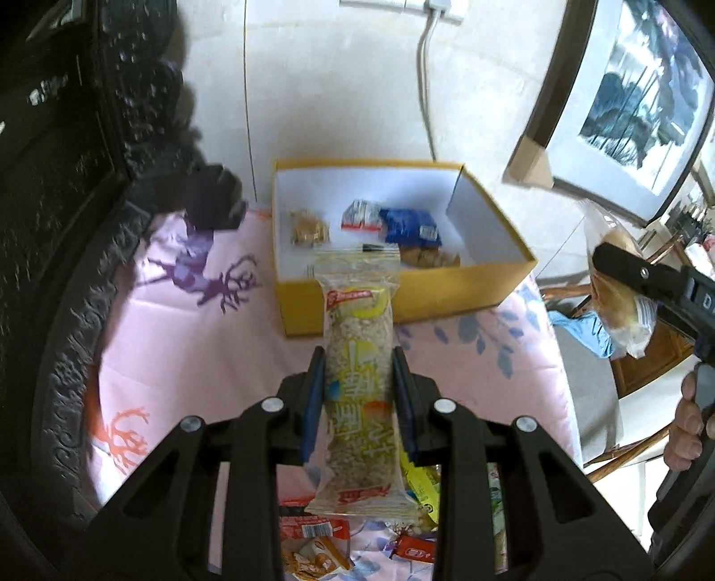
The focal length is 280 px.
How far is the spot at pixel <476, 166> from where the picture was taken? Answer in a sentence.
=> The depth is 0.44 meters.
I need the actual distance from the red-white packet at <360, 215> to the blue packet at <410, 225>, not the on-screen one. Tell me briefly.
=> ~0.09 meters
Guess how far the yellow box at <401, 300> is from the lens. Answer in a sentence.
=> That's 0.30 meters.
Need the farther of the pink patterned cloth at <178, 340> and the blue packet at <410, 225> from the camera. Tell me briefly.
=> Looks like the blue packet.
